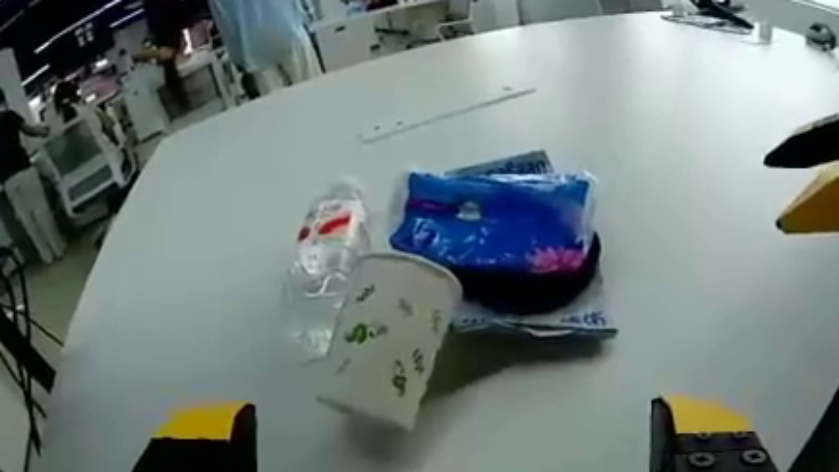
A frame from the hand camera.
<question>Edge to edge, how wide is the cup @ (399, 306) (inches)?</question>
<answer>About 2.1 inches.</answer>
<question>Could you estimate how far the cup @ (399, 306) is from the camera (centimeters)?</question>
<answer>Close to 19.4 centimeters.</answer>
